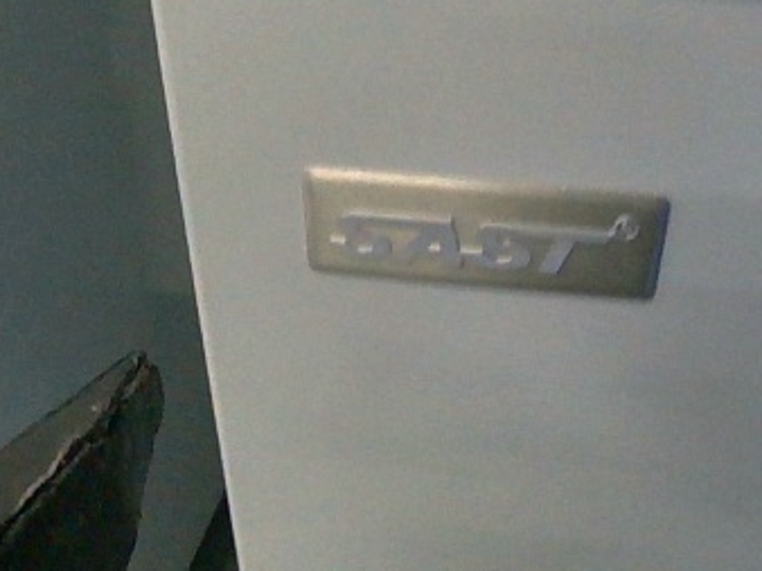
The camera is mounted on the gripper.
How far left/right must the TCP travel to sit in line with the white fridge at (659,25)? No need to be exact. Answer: Right: 3 centimeters.
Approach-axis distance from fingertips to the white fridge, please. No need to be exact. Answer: About 9 centimeters.
